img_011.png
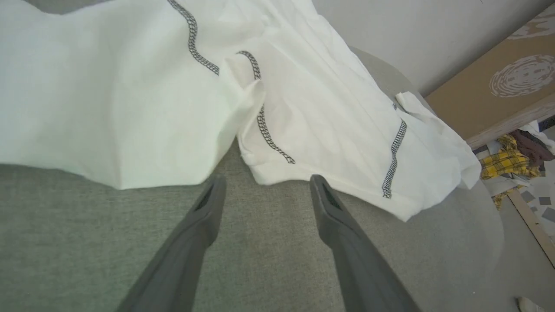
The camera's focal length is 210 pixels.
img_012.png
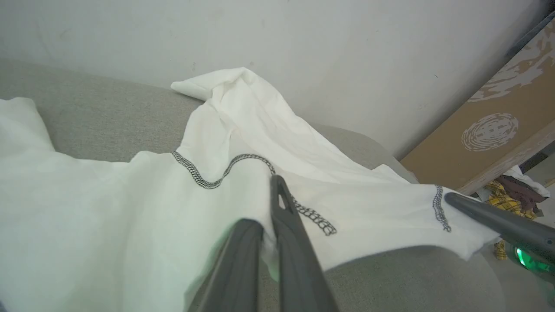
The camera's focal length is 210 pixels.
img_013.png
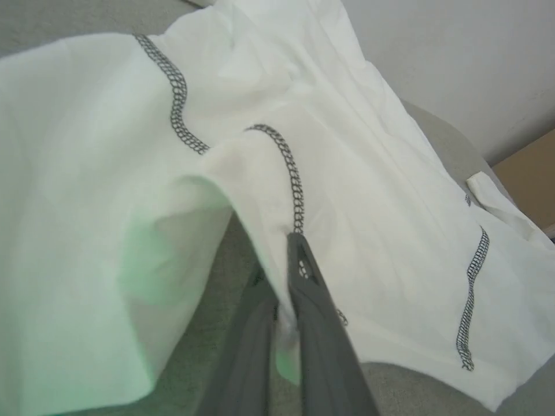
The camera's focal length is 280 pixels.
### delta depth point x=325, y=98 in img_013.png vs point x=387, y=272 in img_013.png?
40 mm

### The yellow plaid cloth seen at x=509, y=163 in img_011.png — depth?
854 mm

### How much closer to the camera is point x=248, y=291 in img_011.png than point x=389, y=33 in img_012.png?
461 mm

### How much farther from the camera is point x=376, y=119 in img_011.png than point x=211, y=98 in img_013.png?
94 mm

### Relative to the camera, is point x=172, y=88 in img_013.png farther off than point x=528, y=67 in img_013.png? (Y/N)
N

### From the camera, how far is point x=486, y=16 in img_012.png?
628 mm

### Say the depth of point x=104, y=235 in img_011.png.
101 mm

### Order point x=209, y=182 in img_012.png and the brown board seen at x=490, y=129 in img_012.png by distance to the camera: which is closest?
Point x=209, y=182 in img_012.png

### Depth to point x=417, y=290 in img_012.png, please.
260 mm

